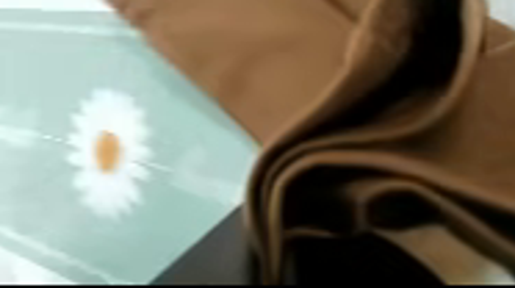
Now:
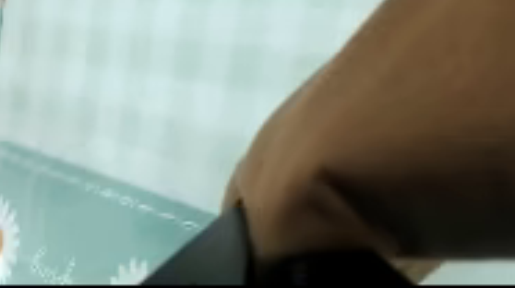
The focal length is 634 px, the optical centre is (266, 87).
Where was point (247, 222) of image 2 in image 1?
on the gripper
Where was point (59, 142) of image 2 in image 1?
out of view
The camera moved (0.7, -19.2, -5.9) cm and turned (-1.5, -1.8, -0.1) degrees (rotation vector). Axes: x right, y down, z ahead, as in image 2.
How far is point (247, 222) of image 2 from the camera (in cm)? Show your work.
In image 1: it moves with the camera, so can't triangulate
Depth by eye ≈ 16.7 cm
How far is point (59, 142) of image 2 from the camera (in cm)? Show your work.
In image 1: out of view, so can't triangulate
Depth by eye ≈ 78.2 cm
